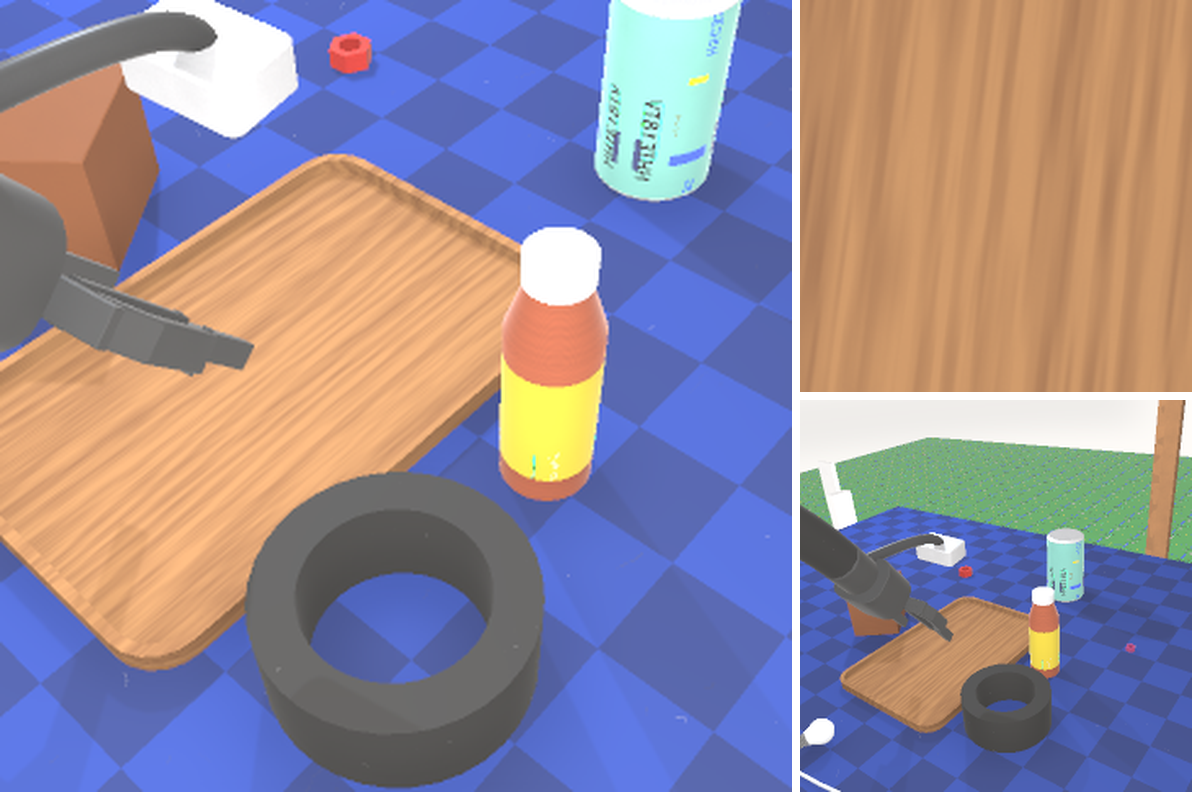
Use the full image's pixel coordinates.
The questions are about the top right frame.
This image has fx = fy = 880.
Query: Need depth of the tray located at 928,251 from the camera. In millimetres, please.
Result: 166 mm
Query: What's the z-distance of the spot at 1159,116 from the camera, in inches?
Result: 6.7 in
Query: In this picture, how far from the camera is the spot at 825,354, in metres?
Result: 0.163 m
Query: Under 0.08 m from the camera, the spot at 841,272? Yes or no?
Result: no
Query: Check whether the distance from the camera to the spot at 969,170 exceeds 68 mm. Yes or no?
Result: yes
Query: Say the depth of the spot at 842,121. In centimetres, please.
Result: 16.8 cm
